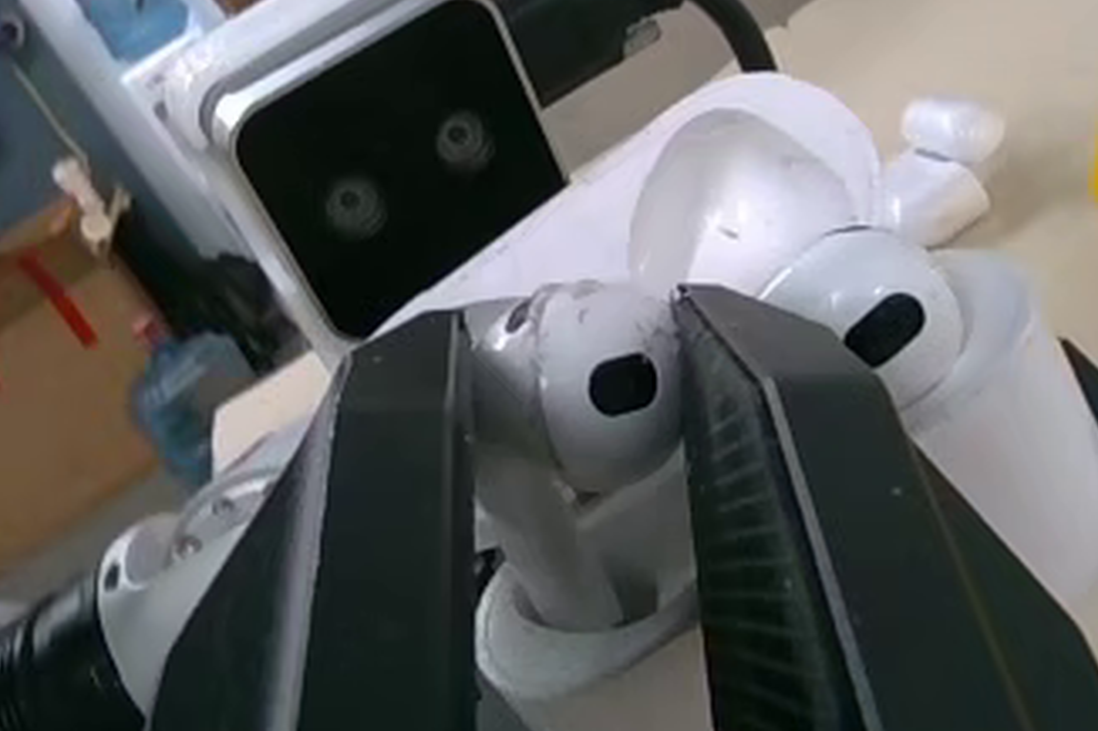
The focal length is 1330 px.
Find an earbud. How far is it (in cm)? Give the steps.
Pixel: (870, 284)
Endpoints: (810, 248), (955, 363)
Apparent size = sqrt((955 - 810)^2 + (363 - 248)^2) = 185 px
True size: about 1.4 cm
Distance = focal length * true size / apparent size = 1330 * 1.4 / 185 = 10.1 cm
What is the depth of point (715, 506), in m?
0.09
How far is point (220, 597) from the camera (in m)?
0.07
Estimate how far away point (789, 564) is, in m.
0.07
